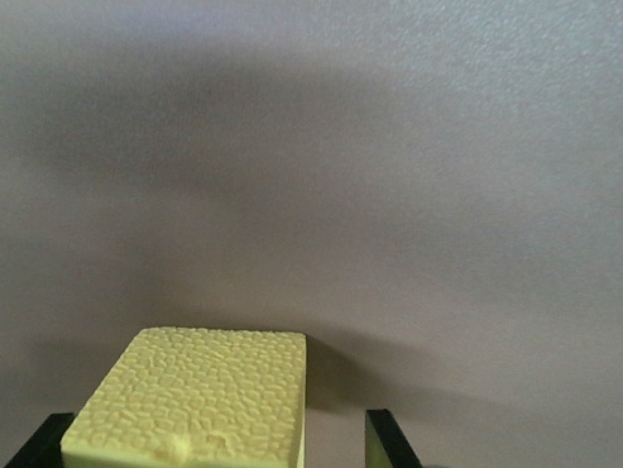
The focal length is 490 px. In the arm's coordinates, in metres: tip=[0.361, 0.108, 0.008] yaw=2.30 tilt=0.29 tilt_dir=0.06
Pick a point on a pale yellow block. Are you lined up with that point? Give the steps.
Pale yellow block: at (185, 447)
Going straight down, the gripper lands at: (230, 395)
Offset right in the picture ≈ 0.001 m
Offset up in the picture ≈ 0.026 m (measured parallel to the ground, though from here the point appears below the landing spot)
Picture right, in the arm's axes = (cos(yaw), sin(yaw)) = (cos(2.30), sin(2.30)) = (-0.666, 0.746)
Picture up, in the arm's axes = (-sin(yaw), cos(yaw)) = (-0.746, -0.666)
Move = offset right × picture right + offset up × picture up = 0.001 × (-0.666, 0.746) + 0.026 × (-0.746, -0.666) = (-0.020, -0.017) m
Target = tip + move = (0.361, 0.108) + (-0.020, -0.017) = (0.341, 0.091) m
Length of the move = √((-0.020)² + (-0.017)²) = 0.026 m
Lined up (within 0.02 m)? 0.026 ≥ 0.02, so no
